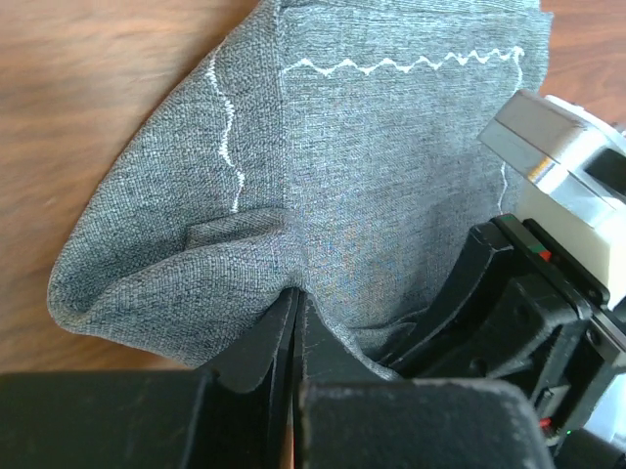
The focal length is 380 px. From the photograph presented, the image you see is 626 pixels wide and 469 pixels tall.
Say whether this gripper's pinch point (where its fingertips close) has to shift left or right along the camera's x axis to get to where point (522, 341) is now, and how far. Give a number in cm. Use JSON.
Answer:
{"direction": "right", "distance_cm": 8.3}

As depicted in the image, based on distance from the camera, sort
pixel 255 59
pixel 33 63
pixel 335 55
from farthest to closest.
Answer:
pixel 335 55 → pixel 255 59 → pixel 33 63

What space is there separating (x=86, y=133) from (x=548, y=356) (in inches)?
6.67

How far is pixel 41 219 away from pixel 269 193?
71 millimetres

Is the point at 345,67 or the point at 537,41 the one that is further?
the point at 537,41

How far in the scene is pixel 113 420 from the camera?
0.100 ft

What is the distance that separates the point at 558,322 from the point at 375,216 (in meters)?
0.085

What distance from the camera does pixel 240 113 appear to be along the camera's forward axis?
126mm

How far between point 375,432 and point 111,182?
11.3 cm

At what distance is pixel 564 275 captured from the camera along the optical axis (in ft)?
0.476

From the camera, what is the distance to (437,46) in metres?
0.173

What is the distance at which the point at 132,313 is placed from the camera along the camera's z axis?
0.116 meters

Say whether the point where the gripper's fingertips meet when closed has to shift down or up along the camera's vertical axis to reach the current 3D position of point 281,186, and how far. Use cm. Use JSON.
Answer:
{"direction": "up", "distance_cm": 4.4}

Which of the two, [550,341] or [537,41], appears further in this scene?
[537,41]

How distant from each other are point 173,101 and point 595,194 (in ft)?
0.435

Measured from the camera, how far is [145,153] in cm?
11.6

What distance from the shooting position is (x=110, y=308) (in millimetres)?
112

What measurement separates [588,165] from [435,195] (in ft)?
0.298

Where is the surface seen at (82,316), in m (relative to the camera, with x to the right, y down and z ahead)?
(-0.071, 0.024, 0.113)

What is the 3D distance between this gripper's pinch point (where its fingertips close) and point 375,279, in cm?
5.7

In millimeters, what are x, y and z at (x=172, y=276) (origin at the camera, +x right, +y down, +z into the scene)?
(-46, 12, 119)

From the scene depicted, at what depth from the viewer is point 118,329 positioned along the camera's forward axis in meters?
0.115

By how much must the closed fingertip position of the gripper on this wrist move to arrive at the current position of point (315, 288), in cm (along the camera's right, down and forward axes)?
(0.6, -0.2, 2.2)

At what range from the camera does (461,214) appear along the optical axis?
22.0 cm

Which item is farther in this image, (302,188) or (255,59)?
(302,188)

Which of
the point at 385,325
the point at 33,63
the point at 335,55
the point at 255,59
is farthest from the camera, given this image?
the point at 385,325

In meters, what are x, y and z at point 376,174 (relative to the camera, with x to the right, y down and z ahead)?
(0.026, -0.029, 0.173)
